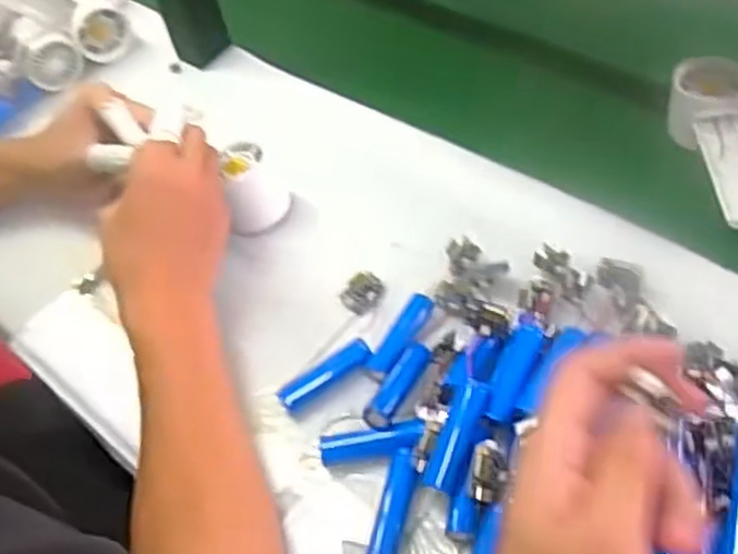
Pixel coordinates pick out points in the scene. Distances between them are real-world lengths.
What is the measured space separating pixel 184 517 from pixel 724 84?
1.601 feet

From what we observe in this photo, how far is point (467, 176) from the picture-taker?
0.634 metres

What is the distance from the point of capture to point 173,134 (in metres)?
0.537

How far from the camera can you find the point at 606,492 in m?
0.287

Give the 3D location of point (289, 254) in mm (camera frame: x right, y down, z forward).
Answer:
(-59, -18, 611)

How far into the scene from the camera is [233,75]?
2.501ft

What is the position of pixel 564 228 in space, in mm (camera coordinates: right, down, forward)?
(144, -36, 576)

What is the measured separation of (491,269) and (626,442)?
26.0cm

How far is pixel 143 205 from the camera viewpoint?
0.513 m

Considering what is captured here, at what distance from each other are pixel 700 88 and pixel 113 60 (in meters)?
0.553

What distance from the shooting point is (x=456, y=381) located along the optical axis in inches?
18.81

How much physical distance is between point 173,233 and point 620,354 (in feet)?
0.972

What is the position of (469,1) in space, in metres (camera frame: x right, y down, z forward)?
(0.122, -0.333, 0.946)

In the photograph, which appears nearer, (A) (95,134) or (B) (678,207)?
(A) (95,134)

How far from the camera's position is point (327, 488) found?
1.596 feet

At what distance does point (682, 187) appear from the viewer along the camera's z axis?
725mm

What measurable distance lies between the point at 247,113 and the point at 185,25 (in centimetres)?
11.5

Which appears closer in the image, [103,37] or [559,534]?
[559,534]

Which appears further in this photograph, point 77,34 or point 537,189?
point 77,34

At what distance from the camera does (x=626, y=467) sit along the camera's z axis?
0.291 meters

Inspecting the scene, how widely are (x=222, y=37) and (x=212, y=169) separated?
0.904 feet

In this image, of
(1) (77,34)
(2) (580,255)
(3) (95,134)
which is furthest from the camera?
(1) (77,34)

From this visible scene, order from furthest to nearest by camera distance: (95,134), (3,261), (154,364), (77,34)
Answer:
1. (77,34)
2. (3,261)
3. (95,134)
4. (154,364)
